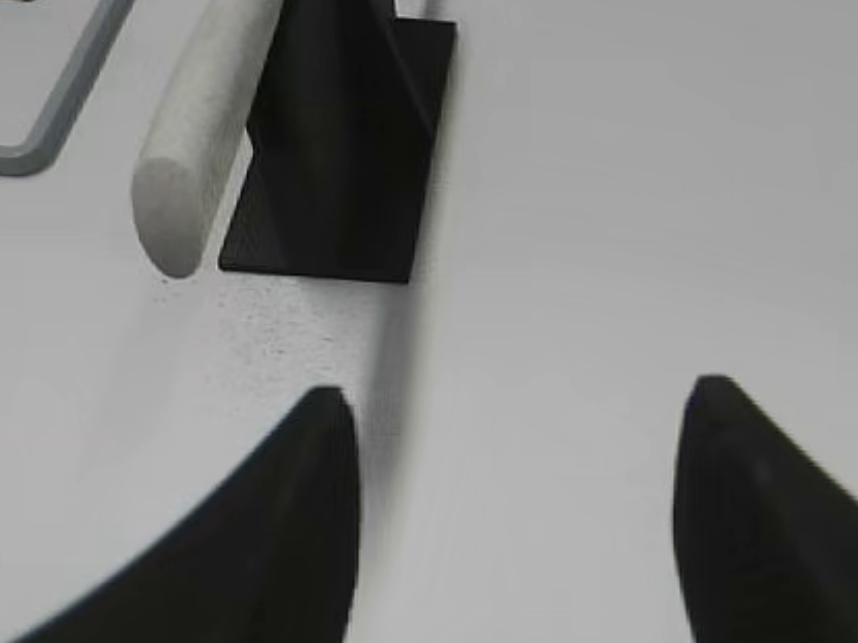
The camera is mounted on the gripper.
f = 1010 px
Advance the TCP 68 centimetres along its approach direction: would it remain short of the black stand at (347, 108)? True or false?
False
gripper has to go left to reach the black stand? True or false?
True
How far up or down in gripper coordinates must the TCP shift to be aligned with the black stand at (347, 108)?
Down 4.2 centimetres
